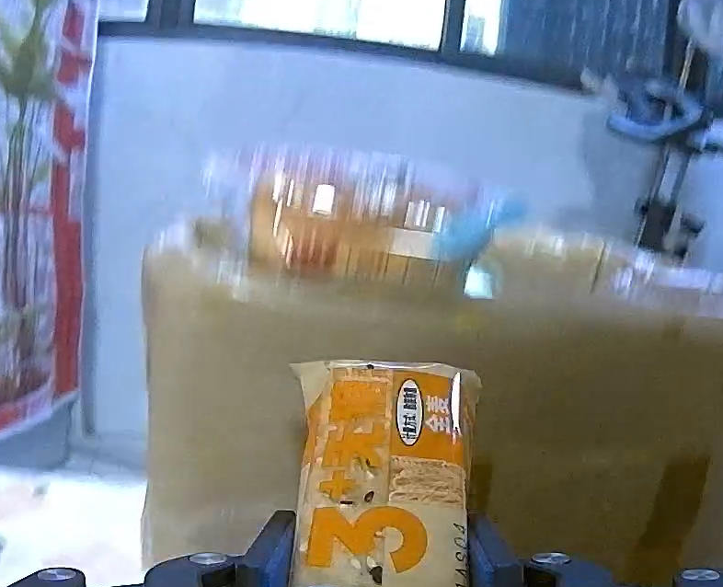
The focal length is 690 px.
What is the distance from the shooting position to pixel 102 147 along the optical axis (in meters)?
1.530

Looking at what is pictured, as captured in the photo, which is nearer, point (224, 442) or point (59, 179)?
point (224, 442)

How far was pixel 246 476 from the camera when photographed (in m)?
0.245

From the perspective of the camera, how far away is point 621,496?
0.275 meters

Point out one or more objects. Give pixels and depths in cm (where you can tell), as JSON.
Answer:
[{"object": "tan basket", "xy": [573, 387], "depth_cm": 25.6}, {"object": "orange-and-clear snack bar packet", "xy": [384, 525]}]

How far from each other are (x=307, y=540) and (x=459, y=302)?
132mm

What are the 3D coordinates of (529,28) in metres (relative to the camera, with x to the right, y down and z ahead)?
(0.473, -0.767, 1.835)

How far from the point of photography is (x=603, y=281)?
257 mm

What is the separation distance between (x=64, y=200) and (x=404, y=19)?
999 mm

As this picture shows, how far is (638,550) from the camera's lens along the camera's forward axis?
0.932 feet

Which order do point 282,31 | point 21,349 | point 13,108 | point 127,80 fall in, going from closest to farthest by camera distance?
point 13,108 → point 21,349 → point 127,80 → point 282,31

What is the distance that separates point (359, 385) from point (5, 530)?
0.379 metres

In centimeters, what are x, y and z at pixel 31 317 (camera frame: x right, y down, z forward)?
(-65.2, 3.6, 125.3)

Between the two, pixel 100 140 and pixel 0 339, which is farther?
pixel 100 140

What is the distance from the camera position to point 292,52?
1582 mm

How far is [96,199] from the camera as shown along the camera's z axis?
1.549m

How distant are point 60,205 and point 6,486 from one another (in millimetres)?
955

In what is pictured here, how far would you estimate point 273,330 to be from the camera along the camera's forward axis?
23.3 centimetres
